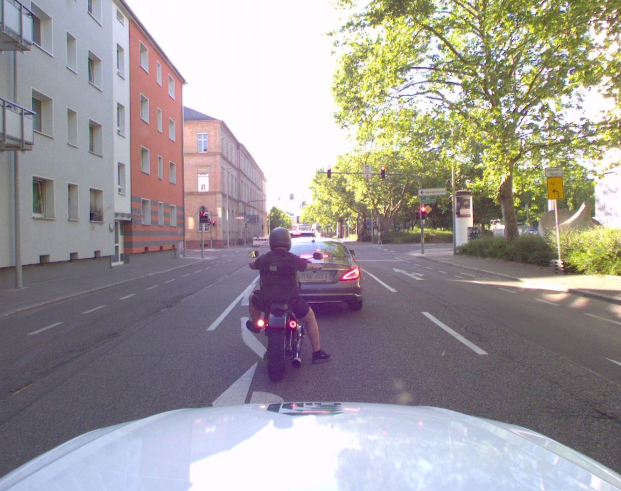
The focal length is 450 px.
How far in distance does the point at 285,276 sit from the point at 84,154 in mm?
15461

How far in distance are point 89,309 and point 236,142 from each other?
5086 cm

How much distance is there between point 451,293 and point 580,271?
20.5ft

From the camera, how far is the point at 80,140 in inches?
667

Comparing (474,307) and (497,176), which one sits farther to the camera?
(497,176)

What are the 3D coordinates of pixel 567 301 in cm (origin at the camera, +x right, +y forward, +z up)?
(556, 1004, -119)

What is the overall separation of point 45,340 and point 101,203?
1327 cm

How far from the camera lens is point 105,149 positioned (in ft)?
62.6

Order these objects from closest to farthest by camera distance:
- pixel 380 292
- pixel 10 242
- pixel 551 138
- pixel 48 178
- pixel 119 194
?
pixel 380 292
pixel 10 242
pixel 48 178
pixel 119 194
pixel 551 138

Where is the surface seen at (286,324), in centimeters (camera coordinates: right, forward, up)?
(-26, 460, -78)

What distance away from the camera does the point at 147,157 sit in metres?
24.6

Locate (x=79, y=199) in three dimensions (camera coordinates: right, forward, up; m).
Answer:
(-8.75, 16.82, 1.72)

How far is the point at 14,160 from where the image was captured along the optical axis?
13.0m

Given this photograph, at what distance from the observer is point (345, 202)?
72.7 meters

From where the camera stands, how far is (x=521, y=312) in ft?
28.4

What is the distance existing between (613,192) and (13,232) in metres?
36.2

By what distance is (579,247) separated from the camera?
14920mm

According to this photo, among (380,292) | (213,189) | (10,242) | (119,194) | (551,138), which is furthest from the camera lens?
(213,189)

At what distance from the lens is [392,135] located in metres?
27.0

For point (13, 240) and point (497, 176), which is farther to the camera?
point (497, 176)

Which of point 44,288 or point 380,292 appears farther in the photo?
point 44,288

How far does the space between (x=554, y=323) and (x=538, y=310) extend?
1393mm

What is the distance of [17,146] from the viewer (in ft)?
38.0
